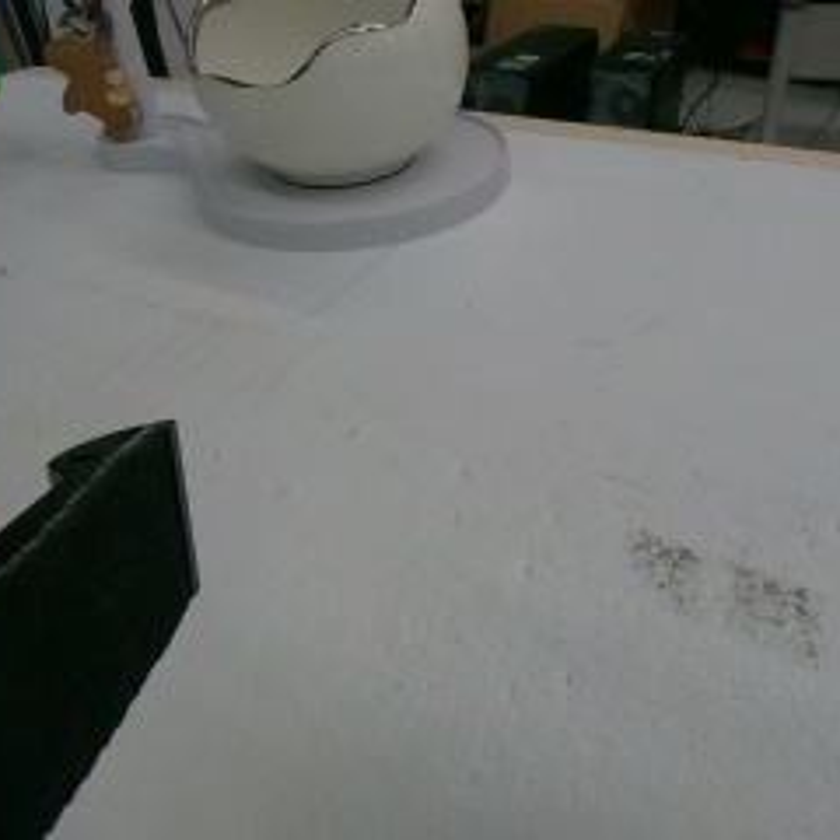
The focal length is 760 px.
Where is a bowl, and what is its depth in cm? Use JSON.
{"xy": [330, 78], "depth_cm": 31.8}
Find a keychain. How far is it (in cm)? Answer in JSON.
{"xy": [78, 50], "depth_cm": 41.3}
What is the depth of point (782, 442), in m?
0.239
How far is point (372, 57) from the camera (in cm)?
31.8
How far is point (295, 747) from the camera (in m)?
0.172
